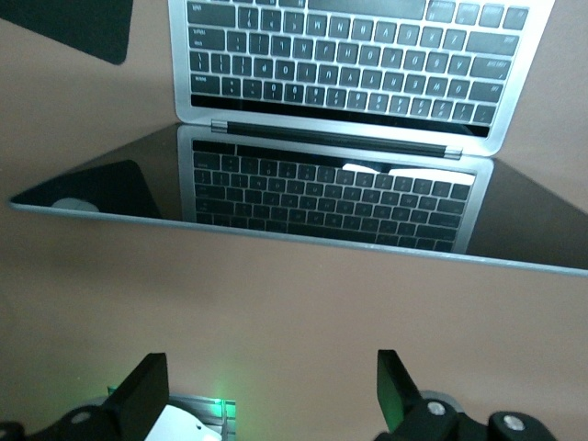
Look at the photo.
### how about point (418, 353), is it farther than 0.32 m from the camera
True or false?
True

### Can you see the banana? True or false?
False

### Camera-wise, point (212, 132) or the raised screen near (302, 197), which is closer? It may not be in the frame, in which case answer "not visible".
The raised screen near (302, 197)

